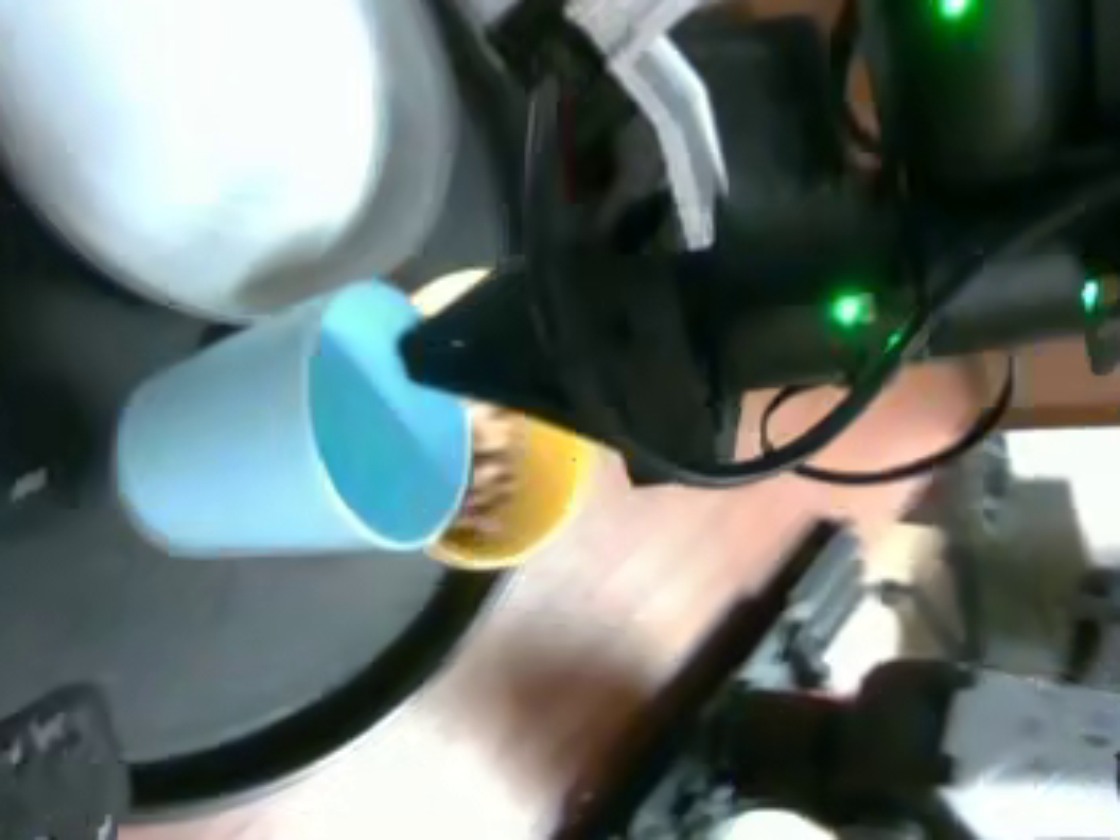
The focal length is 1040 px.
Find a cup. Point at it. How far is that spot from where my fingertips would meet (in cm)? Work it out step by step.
Where the fingertips would meet: pixel (624, 735), depth ≈ 9.5 cm
Cup: pixel (297, 421), depth ≈ 27.3 cm
Ahead = object depth - fingertip depth = 27.3 - 9.5 = 17.8 cm
Right of the fingertips ≈ -8.8 cm
Down from the fingertips ≈ -2.0 cm
Straight-line distance = sqrt(ahead^2 + right^2 + down^2) = sqrt(17.8^2 + (-8.8)^2 + (-2.0)^2) = 20.0 cm
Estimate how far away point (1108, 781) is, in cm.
42.6
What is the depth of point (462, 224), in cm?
47.9
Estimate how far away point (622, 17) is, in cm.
25.2
